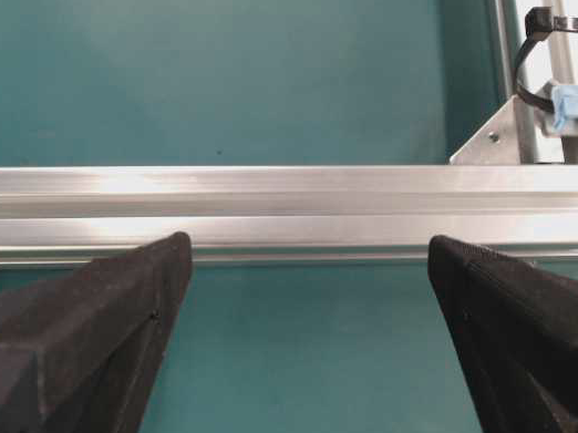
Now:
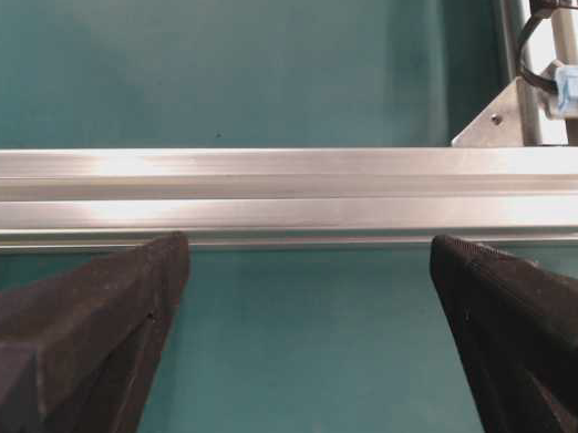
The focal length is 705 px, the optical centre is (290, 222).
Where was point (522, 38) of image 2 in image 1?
[518, 58]
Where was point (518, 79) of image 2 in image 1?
[515, 97]
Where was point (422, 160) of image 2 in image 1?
[421, 177]
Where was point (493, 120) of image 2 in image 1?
[490, 138]
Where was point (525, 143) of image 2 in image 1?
[522, 161]
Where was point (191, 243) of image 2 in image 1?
[191, 259]
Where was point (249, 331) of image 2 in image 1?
[249, 348]
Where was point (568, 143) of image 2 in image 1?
[564, 161]
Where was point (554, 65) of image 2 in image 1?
[550, 85]
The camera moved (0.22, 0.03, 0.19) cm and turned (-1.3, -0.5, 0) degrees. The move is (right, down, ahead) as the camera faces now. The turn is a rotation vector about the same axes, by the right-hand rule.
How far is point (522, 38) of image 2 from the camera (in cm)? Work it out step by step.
In image 1: (518, 58)
Lens distortion: small
With the camera's turn undone = (518, 58) rotated by (1.3, 0.5, 0) degrees = (526, 41)
Parallax in x = 526 - 522 = 4 px, too small to triangulate
Estimated depth ≈ 21.6 cm
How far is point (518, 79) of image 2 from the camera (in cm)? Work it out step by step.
In image 1: (515, 97)
Lens distortion: small
With the camera's turn undone = (515, 97) rotated by (1.3, 0.5, 0) degrees = (523, 80)
Parallax in x = 523 - 518 = 5 px, too small to triangulate
Estimated depth ≈ 25.8 cm
